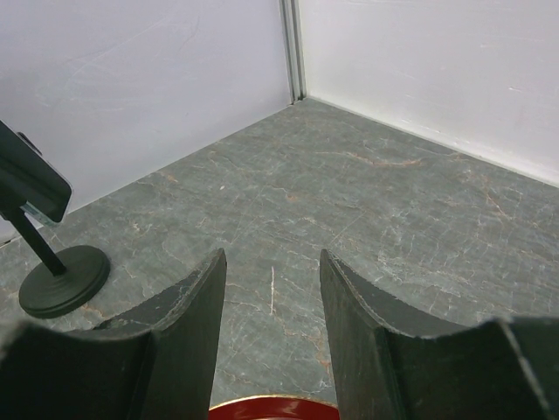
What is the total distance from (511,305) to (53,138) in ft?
2.33

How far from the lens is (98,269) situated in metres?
0.45

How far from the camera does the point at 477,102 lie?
0.53 metres

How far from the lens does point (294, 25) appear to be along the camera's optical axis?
0.75m

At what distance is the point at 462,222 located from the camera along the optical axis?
440mm

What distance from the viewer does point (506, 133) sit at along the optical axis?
1.684ft

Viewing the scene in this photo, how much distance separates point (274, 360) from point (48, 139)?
53.8 centimetres

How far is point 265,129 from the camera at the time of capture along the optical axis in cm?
70.8

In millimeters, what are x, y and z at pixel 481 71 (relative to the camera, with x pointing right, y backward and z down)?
(303, -502, -207)

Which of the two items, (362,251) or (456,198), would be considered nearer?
(362,251)

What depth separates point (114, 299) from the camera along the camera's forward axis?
42.6 centimetres

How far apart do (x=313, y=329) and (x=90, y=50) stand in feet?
1.85

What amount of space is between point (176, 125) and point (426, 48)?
49.1cm

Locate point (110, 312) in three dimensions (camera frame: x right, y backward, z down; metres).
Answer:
(-0.203, -0.412, 0.124)

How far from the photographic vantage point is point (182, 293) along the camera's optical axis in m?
0.10

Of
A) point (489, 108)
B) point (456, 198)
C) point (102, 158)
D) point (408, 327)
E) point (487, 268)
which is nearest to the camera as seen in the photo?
point (408, 327)

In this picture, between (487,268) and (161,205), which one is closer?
(487,268)
